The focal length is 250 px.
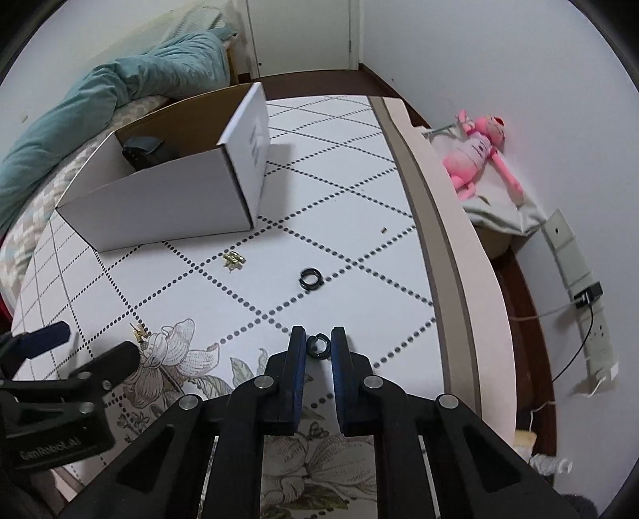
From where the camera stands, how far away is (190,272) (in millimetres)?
155

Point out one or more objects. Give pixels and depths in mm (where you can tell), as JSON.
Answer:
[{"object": "table", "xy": [360, 200], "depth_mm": 179}, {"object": "open white cardboard box", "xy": [160, 204], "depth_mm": 135}, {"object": "gold earring", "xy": [139, 332], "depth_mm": 134}, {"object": "small black ring", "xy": [318, 344]}, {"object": "pink plush toy", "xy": [479, 152], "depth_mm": 495}, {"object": "teal blanket", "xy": [100, 92]}]

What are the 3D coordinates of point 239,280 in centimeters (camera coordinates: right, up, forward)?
(-4.9, -0.5, 15.0)

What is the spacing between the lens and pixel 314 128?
0.777 feet

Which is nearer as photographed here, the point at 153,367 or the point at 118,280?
the point at 153,367

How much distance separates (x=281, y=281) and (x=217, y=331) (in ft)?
0.16

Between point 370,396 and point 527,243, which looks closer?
point 370,396

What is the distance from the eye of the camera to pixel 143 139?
169mm

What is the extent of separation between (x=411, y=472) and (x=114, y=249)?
257 mm

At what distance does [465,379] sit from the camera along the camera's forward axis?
11.3 centimetres

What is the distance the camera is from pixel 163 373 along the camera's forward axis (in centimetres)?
12.0

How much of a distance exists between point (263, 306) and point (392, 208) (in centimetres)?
11.5

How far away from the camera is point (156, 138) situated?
173 millimetres

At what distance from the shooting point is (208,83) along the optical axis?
0.77 meters

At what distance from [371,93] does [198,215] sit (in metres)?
1.63

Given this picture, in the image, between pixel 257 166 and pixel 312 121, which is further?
pixel 312 121

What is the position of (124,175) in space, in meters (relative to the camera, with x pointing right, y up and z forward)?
(-0.220, 0.110, 0.200)

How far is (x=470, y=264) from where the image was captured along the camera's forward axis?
148 millimetres
